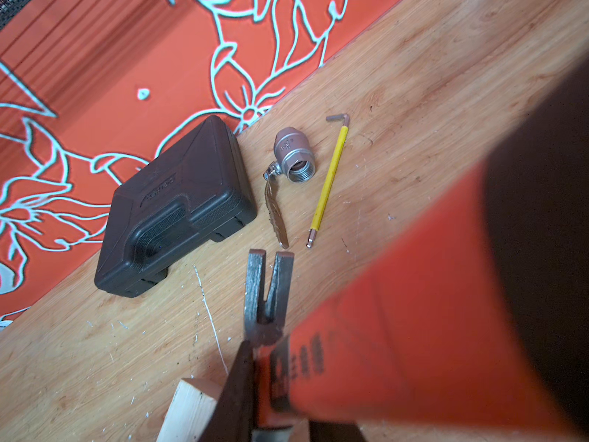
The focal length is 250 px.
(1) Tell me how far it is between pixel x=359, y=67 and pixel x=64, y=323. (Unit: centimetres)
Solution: Estimated: 63.8 cm.
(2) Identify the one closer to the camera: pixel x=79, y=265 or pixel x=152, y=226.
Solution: Looks like pixel x=152, y=226.
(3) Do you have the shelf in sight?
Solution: no
